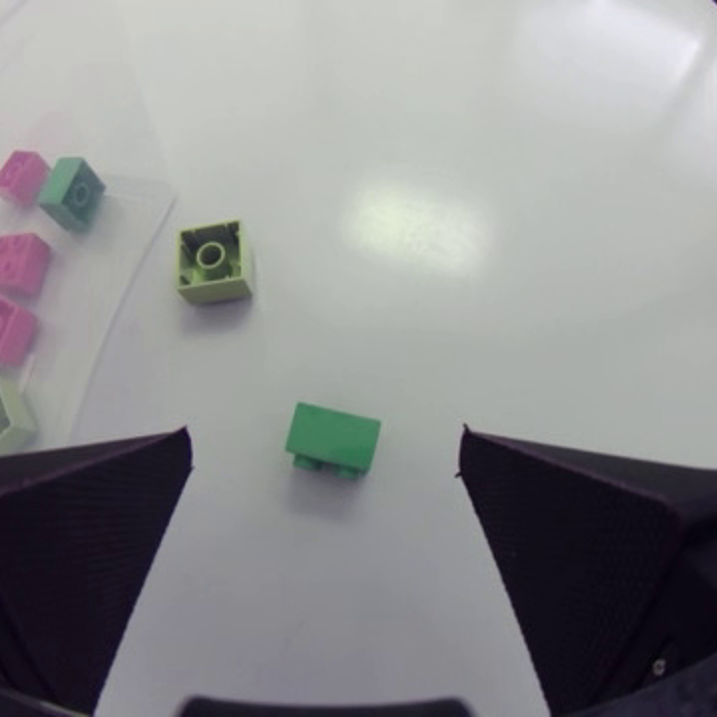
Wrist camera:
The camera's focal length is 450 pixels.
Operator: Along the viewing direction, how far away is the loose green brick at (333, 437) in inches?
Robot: 6.2 inches or so.
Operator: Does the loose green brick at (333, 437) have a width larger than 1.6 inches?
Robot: No
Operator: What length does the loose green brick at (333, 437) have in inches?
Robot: Roughly 1.2 inches at its longest.
